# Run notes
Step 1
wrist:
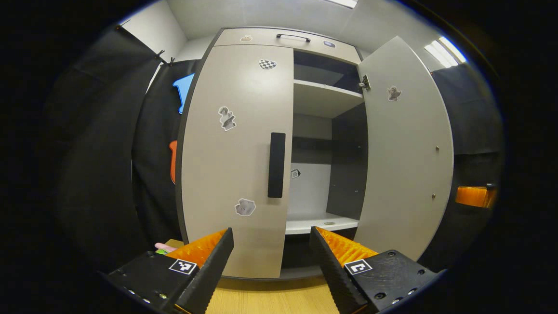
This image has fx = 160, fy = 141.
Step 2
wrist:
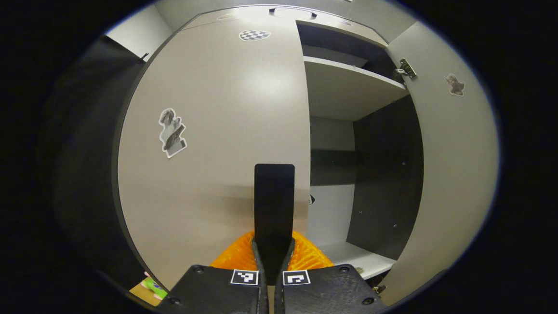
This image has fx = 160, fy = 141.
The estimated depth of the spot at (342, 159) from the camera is 341mm.
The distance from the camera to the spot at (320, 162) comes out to 339mm.
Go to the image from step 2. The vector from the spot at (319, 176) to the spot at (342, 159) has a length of 72mm.
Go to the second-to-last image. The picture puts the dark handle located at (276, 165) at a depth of 165mm.
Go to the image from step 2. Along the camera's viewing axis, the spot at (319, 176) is 333mm out.
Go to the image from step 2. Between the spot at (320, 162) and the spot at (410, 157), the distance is 195mm.
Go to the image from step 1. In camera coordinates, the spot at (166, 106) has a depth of 448mm.
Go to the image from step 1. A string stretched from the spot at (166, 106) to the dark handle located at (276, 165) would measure 567mm.
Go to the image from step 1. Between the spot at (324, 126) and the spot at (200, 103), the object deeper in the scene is the spot at (324, 126).
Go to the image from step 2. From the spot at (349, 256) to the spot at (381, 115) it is 355mm.
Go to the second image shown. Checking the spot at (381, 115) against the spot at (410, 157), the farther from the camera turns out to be the spot at (381, 115).
